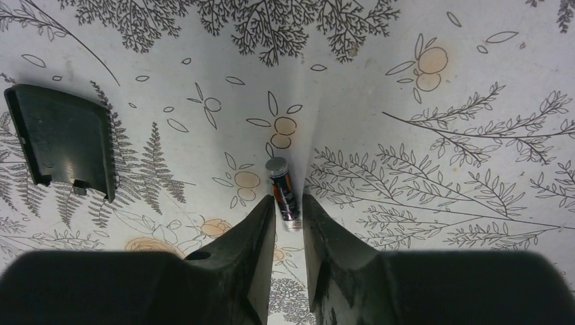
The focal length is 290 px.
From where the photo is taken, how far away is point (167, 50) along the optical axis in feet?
0.361

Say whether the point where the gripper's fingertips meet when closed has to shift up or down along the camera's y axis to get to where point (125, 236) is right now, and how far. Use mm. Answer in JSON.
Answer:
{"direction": "down", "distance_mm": 26}

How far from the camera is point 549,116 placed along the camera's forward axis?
0.113m

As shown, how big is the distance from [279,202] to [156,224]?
0.080 m

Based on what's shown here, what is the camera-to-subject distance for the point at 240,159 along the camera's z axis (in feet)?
0.453

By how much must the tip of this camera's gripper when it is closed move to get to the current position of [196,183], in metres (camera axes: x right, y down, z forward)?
(-0.047, -0.009, 0.000)

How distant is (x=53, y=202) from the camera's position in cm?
16.8

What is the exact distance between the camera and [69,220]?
0.177m

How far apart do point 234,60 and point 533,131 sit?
0.123m

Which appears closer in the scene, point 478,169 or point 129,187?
point 478,169

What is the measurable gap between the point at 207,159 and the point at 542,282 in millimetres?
128

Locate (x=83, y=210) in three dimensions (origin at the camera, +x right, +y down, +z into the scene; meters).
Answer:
(-0.121, 0.027, 0.171)

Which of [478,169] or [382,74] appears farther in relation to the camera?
[478,169]

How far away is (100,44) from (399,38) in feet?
0.363

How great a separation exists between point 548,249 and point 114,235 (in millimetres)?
253

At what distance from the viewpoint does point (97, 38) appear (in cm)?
11.0

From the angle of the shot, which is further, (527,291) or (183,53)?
(183,53)

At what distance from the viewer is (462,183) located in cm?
13.6

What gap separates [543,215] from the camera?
144 mm

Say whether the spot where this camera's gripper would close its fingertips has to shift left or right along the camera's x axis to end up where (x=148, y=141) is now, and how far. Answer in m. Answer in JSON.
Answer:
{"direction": "left", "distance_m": 0.065}

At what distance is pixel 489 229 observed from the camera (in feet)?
0.501

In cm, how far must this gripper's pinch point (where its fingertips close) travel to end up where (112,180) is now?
9.2

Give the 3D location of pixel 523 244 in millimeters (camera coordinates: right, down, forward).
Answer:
(126, 43, 157)

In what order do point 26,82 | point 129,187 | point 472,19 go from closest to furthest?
point 472,19 → point 26,82 → point 129,187

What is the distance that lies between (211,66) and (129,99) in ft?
0.135

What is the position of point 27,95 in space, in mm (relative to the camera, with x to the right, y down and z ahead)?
(-110, -29, 121)

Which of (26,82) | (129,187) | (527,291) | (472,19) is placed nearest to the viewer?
(527,291)
